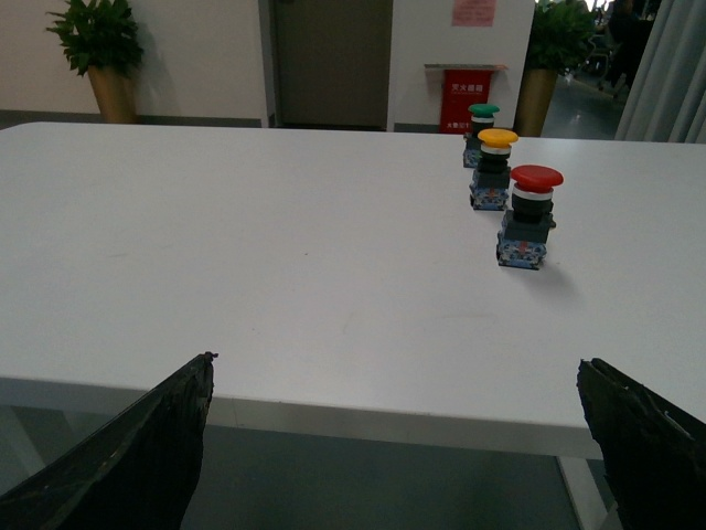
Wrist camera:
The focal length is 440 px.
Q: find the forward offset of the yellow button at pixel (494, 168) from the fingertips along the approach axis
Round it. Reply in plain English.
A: Approximately 35 cm.
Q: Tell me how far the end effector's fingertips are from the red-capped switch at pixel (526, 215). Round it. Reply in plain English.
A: 27 cm away.
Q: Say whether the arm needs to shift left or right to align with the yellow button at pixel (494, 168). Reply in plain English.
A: My answer: right.
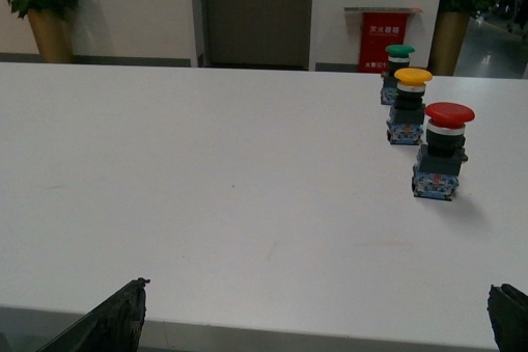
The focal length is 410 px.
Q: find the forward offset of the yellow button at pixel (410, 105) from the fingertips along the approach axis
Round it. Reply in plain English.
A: Approximately 35 cm.
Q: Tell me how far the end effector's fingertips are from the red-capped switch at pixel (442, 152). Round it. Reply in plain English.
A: 27 cm away.
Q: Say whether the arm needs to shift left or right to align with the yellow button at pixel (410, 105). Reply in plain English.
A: My answer: right.
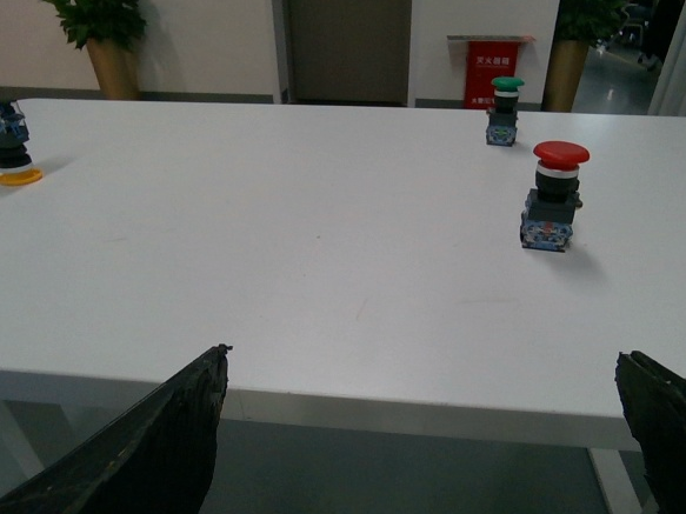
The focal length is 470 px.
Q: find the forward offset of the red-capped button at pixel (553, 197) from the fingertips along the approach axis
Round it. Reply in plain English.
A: Approximately 23 cm.
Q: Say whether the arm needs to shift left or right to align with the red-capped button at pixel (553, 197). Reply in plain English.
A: My answer: right.
